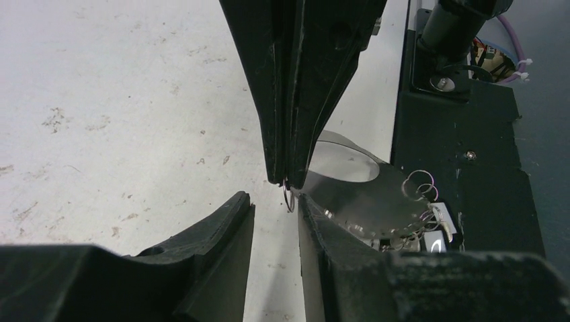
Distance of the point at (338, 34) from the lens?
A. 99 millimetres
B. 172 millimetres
A.
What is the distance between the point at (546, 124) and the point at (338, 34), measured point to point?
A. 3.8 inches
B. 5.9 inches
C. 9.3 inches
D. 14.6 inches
D.
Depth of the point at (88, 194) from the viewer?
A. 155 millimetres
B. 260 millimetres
B.
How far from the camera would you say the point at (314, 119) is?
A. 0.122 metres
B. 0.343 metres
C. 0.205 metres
A.
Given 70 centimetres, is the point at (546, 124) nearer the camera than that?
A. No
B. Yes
B.
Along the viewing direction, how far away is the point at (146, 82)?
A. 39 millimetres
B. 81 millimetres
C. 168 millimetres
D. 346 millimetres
D.
